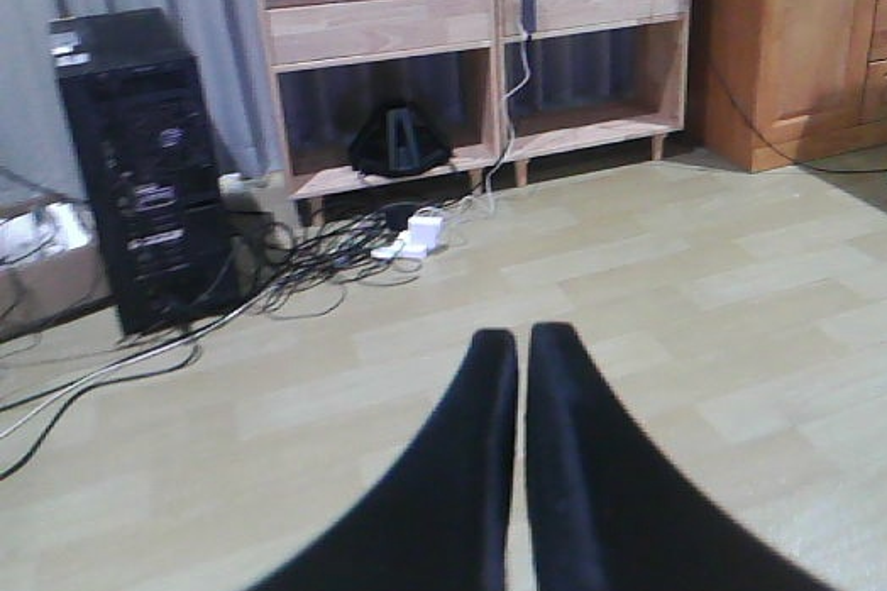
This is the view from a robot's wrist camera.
1. If the black computer tower slid sideways at a constant speed, which way, right or left, would get it out of the photo later?
right
2. Where, left or right, would the black computer tower be in a left-right mirrored copy of the picture?
right
